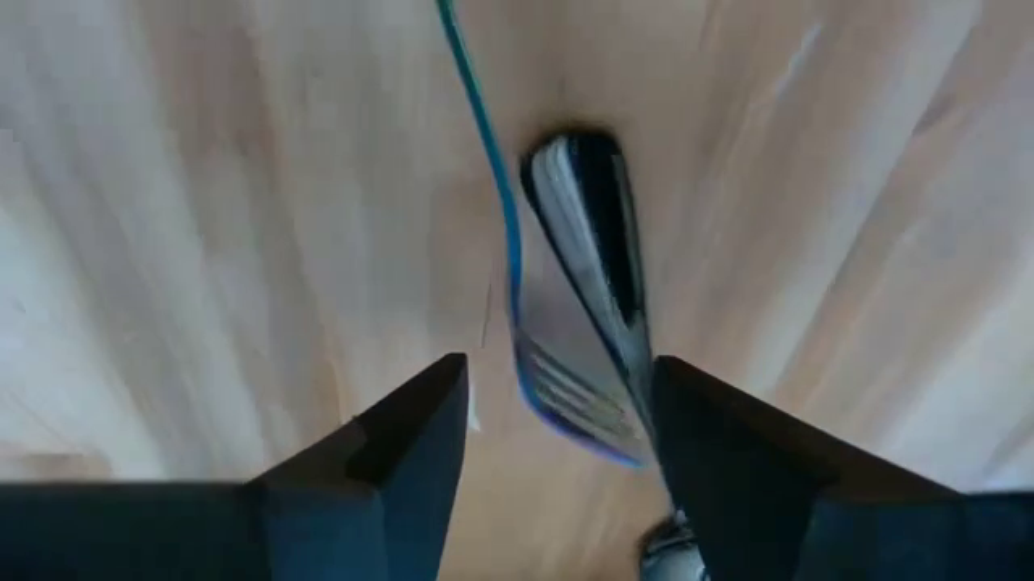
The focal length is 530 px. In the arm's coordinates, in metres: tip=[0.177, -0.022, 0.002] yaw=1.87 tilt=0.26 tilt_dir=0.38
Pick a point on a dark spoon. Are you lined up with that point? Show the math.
Dark spoon: pixel (590, 204)
Spot straight below the gripper: (558, 329)
Error right in the image ≈ 0.003 m
Error up in the image ≈ 0.035 m
Image right, in the arm's axes = (cos(yaw), sin(yaw)) = (cos(1.87), sin(1.87)) = (-0.295, 0.956)
Image up, in the arm's axes = (-sin(yaw), cos(yaw)) = (-0.956, -0.295)
Move = error right × image right + error up × image up = 0.003 × (-0.295, 0.956) + 0.035 × (-0.956, -0.295) = (-0.034, -0.007) m
Target = tip + move = (0.177, -0.022) + (-0.034, -0.007) = (0.143, -0.029) m
Length of the move = √((-0.034)² + (-0.007)²) = 0.035 m
Lined up (within 0.02 m)? 0.035 ≥ 0.02, so no
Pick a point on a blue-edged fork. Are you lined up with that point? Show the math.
Blue-edged fork: pixel (556, 380)
Spot straight below the gripper: (558, 329)
Error right in the image ≈ 0.000 m
Error up in the image ≈ -0.017 m
Image right, in the arm's axes = (cos(yaw), sin(yaw)) = (cos(1.87), sin(1.87)) = (-0.295, 0.956)
Image up, in the arm's axes = (-sin(yaw), cos(yaw)) = (-0.956, -0.295)
Move = error right × image right + error up × image up = 0.000 × (-0.295, 0.956) + (-0.017) × (-0.956, -0.295) = (0.016, 0.005) m
Target = tip + move = (0.177, -0.022) + (0.016, 0.005) = (0.193, -0.017) m
Length of the move = √(0.016² + 0.005²) = 0.017 m
Lined up (within 0.02 m)? 0.017 < 0.02, so yes
